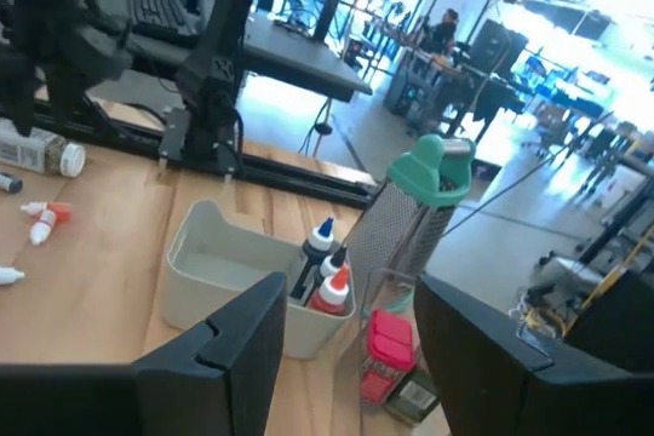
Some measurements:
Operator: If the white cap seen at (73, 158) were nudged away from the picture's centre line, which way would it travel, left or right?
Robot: Left.
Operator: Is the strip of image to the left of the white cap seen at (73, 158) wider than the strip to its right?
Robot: No.
